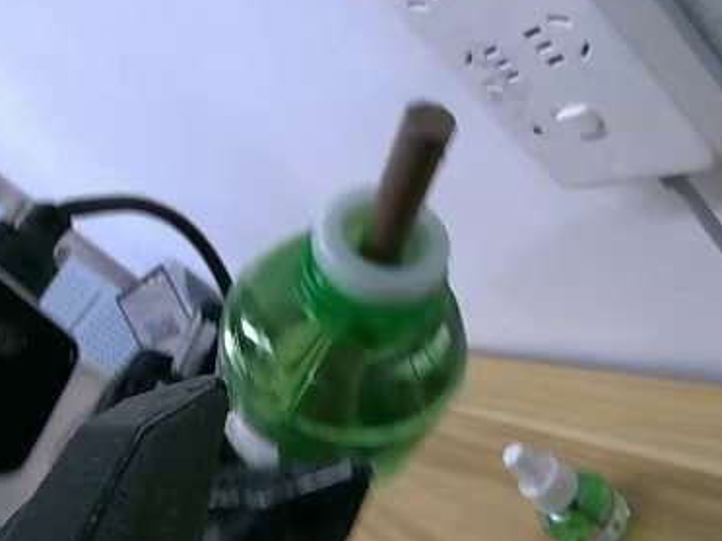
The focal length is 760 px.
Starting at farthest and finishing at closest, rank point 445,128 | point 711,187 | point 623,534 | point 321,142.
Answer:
point 321,142 → point 623,534 → point 711,187 → point 445,128

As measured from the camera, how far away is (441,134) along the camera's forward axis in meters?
0.096

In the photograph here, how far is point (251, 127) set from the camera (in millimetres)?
561

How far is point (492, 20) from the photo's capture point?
0.262 metres

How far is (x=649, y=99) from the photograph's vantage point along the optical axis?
24.6 cm

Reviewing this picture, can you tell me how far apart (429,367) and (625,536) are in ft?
1.087

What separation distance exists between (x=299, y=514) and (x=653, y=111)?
187 millimetres

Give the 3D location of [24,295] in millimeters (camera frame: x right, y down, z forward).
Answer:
(-84, 7, 196)

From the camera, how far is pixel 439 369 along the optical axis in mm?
131

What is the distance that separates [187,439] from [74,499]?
0.068 ft

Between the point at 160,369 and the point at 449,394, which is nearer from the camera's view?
the point at 449,394

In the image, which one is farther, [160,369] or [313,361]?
[160,369]

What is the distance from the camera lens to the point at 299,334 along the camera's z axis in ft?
0.407

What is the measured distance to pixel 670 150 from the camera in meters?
0.260

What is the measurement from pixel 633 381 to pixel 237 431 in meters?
0.404

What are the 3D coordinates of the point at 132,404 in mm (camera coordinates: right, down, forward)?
(-26, 15, 89)

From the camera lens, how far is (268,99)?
50.3 cm

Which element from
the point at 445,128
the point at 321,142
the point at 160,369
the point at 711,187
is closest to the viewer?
the point at 445,128

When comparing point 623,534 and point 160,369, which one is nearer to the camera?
point 160,369

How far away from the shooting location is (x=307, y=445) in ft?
0.424

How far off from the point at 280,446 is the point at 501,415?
469mm

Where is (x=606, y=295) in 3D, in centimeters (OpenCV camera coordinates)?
(14.6, 1.5, 44.2)

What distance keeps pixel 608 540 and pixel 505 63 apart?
264mm
